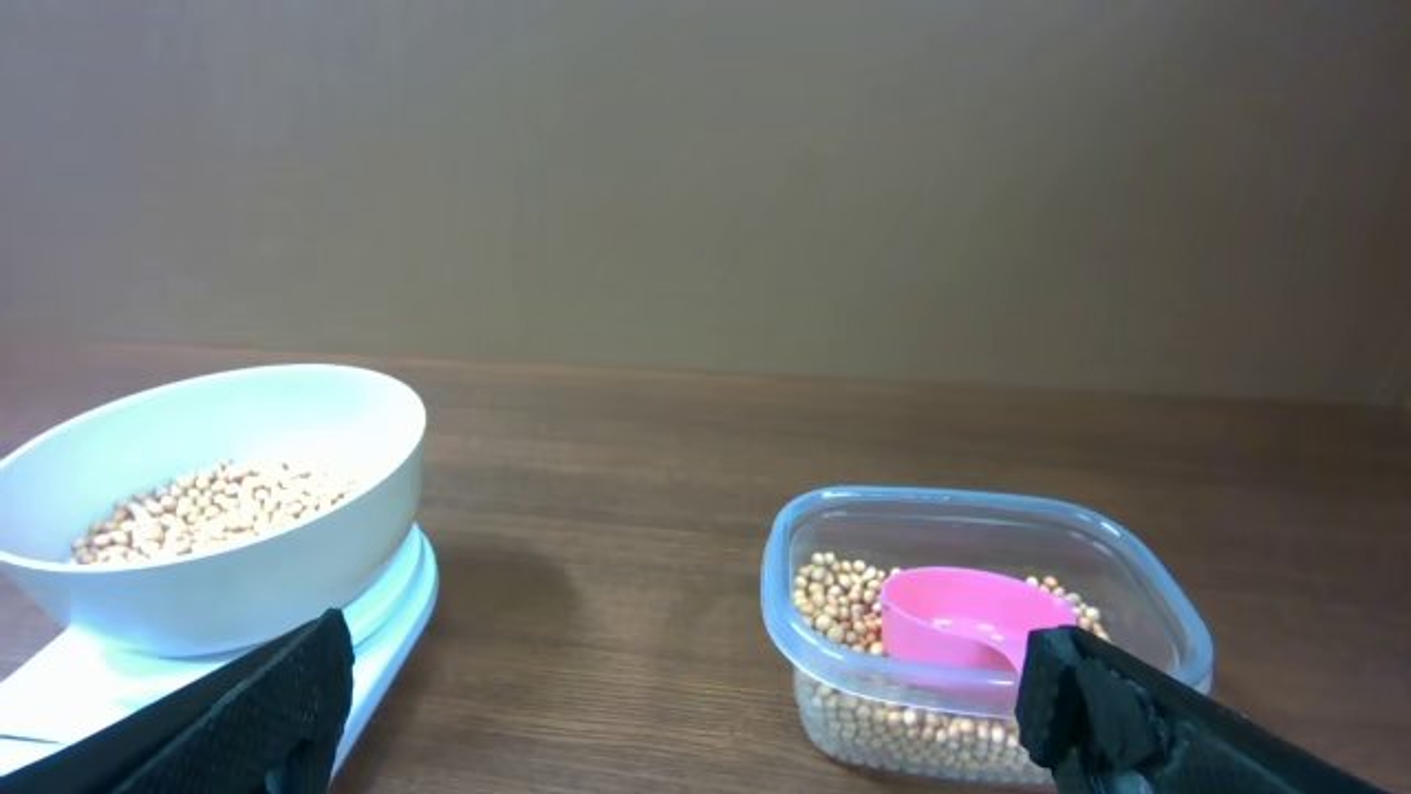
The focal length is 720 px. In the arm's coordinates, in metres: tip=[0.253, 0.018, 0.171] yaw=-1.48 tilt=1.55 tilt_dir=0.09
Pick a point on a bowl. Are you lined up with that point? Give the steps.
Bowl: pixel (221, 506)
Spot straight below the gripper: below the picture
Offset right in the picture ~ -0.229 m
Offset up in the picture ~ 0.216 m
Picture right, in the arm's axes = (cos(yaw), sin(yaw)) = (cos(-1.48), sin(-1.48)) = (0.091, -0.996)
Picture up, in the arm's axes = (-sin(yaw), cos(yaw)) = (0.996, 0.091)
Move = offset right * picture right + offset up * picture up = -0.229 * (0.091, -0.996) + 0.216 * (0.996, 0.091) = (0.194, 0.248) m
Target = tip + move = (0.253, 0.018) + (0.194, 0.248) = (0.447, 0.266) m
Length of the move = sqrt(0.194**2 + 0.248**2) = 0.315 m
Lined up (within 0.02 m)? 0.315 >= 0.02, so no
